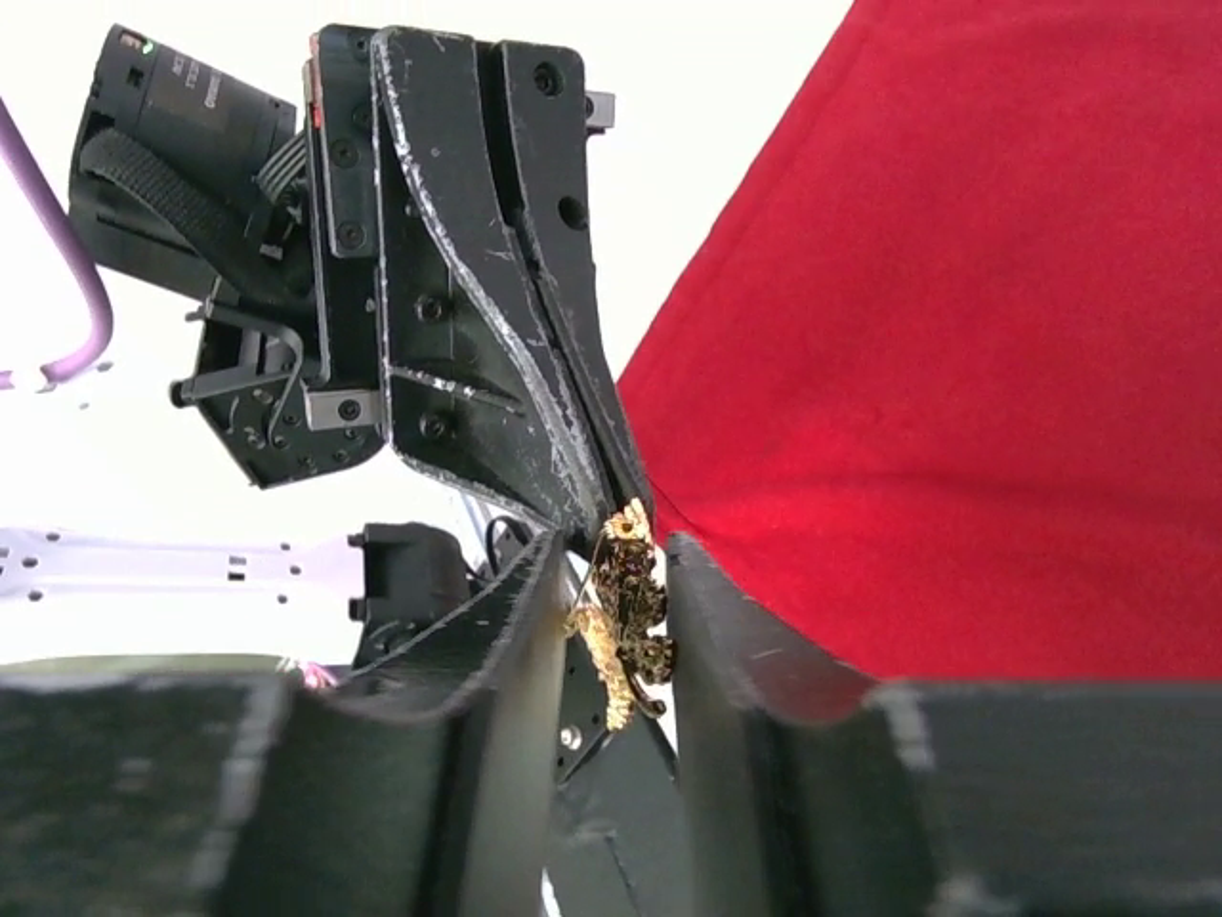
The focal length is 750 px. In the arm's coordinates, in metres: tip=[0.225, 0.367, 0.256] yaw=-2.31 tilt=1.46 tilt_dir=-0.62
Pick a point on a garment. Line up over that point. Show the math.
Garment: at (923, 390)
Where the gripper would land: (613, 548)
Gap right in the image ~ -0.016 m, ignoring height (the point only appears right of the landing spot because of the viewpoint)
Gap up in the image ~ 0.156 m
Image right, in the arm's axes = (cos(yaw), sin(yaw)) = (cos(-2.31), sin(-2.31)) = (-0.674, -0.739)
Image up, in the arm's axes = (-sin(yaw), cos(yaw)) = (0.739, -0.674)
Move = gap right * image right + gap up * image up = -0.016 * (-0.674, -0.739) + 0.156 * (0.739, -0.674) = (0.126, -0.093) m
Target = tip + move = (0.225, 0.367) + (0.126, -0.093) = (0.351, 0.274) m
Distance to move = sqrt(0.126**2 + (-0.093)**2) = 0.157 m
Lined up to begin with (within 0.02 m)? 0.157 >= 0.02, so no
